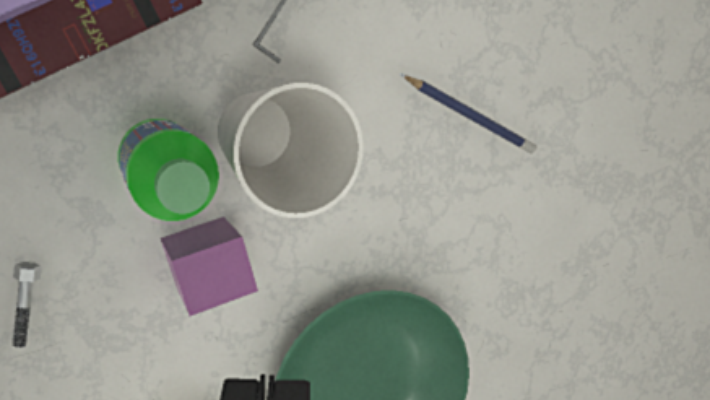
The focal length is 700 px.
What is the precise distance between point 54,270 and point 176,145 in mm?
158

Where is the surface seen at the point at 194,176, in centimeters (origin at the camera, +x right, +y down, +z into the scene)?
(-9.2, -1.4, 39.2)

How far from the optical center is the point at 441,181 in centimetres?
59.6

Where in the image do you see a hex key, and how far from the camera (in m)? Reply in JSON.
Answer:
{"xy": [273, 17], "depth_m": 0.509}

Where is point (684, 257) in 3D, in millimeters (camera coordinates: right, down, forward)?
(327, 57, 721)

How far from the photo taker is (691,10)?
2.166 feet

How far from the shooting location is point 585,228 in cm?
66.6

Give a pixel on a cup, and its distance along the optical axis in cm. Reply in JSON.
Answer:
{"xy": [293, 147], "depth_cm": 52.3}

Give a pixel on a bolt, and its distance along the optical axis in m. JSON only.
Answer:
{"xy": [23, 300], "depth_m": 0.472}

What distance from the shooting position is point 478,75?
58.9 centimetres

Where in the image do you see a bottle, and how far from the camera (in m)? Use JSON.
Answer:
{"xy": [168, 169], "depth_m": 0.386}

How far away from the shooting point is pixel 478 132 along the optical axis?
0.600 m

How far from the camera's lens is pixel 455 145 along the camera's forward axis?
23.40 inches

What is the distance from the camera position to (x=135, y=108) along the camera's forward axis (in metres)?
0.487

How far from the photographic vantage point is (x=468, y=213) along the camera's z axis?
613 millimetres

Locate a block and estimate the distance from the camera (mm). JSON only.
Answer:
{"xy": [208, 265], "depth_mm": 468}
